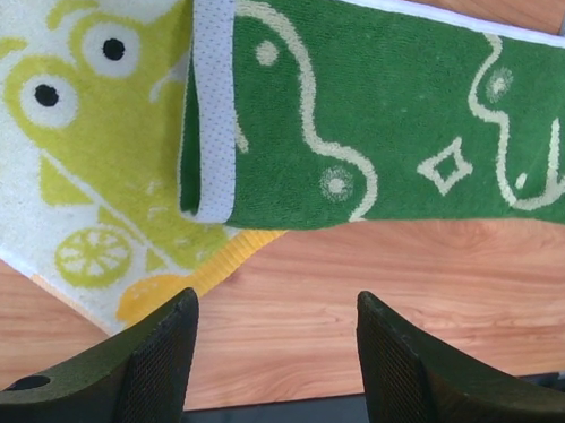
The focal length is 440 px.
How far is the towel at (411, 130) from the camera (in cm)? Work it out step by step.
Real size ~ 12.0 cm
Edges: (406, 219), (420, 4)
Apparent size = sqrt((420 - 406)**2 + (219 - 4)**2) = 215 px
Distance from the camera = focal length * real size / apparent size = 440 * 12.0 / 215 = 24.6 cm
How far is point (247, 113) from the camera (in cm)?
20.5
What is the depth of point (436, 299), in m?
0.36
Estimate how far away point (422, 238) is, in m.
0.32
